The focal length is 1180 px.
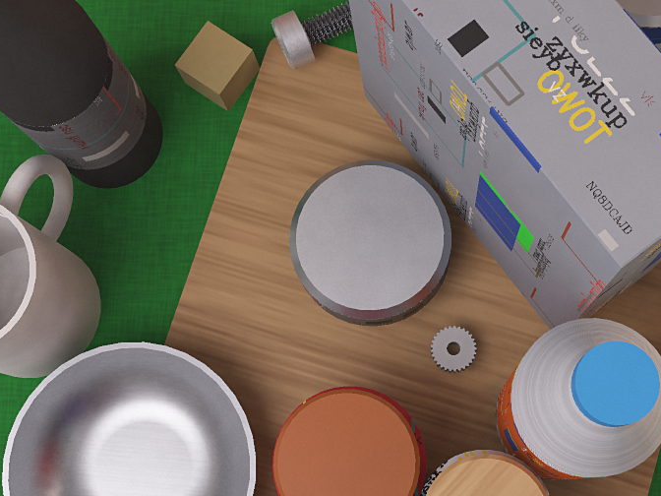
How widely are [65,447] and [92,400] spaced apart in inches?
1.12

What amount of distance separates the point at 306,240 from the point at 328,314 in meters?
0.049

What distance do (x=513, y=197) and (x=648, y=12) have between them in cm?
12.2

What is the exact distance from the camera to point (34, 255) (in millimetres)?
548

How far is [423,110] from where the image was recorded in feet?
1.794

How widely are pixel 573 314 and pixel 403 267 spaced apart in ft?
0.323

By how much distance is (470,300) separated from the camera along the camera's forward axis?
635 mm

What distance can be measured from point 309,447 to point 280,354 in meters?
0.114

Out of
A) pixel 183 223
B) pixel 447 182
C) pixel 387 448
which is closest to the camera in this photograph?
pixel 387 448

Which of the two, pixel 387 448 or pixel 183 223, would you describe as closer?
pixel 387 448

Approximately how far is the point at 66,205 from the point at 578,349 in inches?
11.91

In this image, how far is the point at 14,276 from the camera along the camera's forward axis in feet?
2.152

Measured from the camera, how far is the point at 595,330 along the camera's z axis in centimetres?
46.9

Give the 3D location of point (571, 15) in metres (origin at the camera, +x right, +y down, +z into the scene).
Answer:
(0.091, -0.087, 0.441)

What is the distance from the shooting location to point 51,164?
23.28 inches

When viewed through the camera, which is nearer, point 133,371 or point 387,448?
point 387,448

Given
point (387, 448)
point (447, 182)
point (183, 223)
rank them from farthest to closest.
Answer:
point (183, 223) > point (447, 182) > point (387, 448)

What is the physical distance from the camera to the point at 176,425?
2.070 feet

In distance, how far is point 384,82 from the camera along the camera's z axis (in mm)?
586

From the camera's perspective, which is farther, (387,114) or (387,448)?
(387,114)

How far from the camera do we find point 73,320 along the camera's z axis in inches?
23.98

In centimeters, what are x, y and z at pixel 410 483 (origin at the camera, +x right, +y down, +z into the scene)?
(3.6, 10.5, 52.3)

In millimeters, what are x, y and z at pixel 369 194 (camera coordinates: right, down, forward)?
(20, -28, 616)
